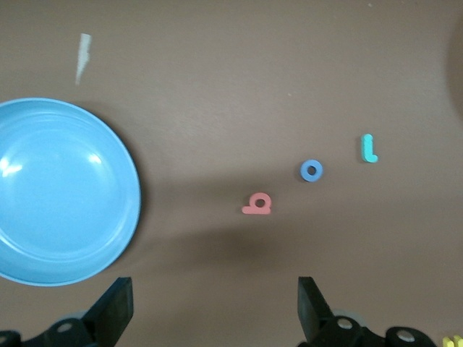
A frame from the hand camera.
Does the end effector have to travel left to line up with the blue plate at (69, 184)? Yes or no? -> yes
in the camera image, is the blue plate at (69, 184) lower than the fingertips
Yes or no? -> no
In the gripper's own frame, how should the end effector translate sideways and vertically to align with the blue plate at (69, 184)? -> left by 0.17 m, then up by 0.04 m
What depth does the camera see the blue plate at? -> 0.31 m
